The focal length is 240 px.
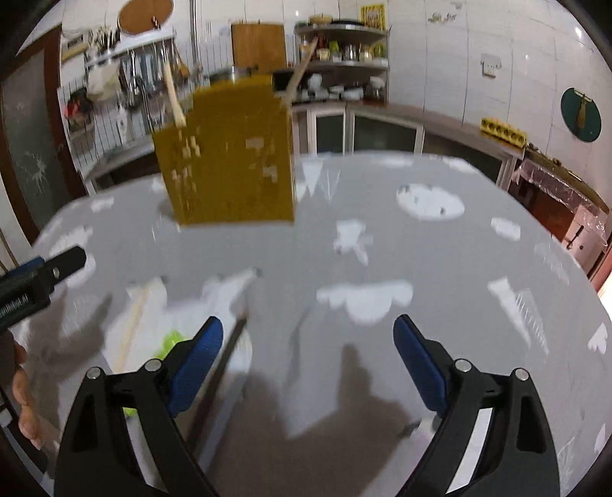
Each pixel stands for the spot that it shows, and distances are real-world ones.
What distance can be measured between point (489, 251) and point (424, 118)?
1.11 m

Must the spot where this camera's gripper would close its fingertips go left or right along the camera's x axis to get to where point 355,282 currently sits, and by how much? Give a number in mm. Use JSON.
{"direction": "right", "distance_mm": 40}

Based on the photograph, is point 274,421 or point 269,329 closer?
point 274,421

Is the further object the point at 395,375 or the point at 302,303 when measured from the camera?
the point at 302,303

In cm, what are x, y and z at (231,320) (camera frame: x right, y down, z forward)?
(-5.8, 5.3, 17.1)

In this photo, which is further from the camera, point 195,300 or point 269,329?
point 195,300

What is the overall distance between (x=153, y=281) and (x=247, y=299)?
0.11m

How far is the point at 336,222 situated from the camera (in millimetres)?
265

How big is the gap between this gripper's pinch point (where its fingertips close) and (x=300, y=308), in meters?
0.05

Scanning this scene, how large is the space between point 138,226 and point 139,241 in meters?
0.04

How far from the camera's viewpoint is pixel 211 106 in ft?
0.79

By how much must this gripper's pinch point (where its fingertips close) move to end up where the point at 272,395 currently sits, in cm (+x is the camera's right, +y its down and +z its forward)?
(-2.3, 5.5, -0.1)

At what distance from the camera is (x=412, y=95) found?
55.25 inches

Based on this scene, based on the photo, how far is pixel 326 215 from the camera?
27.5 cm

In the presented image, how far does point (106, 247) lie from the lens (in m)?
0.25

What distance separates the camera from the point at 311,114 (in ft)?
3.97

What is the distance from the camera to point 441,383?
0.202ft

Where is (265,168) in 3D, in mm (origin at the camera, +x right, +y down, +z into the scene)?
(-43, -85, 228)

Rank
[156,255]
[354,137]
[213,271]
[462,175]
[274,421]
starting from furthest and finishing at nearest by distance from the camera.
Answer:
[354,137]
[462,175]
[156,255]
[213,271]
[274,421]

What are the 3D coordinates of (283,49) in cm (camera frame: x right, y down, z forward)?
(-18.2, -154.2, 129.9)

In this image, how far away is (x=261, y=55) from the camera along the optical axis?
4.073 feet

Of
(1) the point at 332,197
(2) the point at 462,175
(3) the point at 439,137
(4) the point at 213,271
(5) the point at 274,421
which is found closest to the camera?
(5) the point at 274,421

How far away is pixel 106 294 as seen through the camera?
18.6 cm

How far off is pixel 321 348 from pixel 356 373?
3.0 cm

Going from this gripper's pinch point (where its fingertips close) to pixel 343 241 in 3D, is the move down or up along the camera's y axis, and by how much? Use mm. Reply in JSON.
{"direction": "up", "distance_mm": 47}

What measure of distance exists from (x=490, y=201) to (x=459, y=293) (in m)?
0.25

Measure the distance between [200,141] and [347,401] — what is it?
25.8 cm
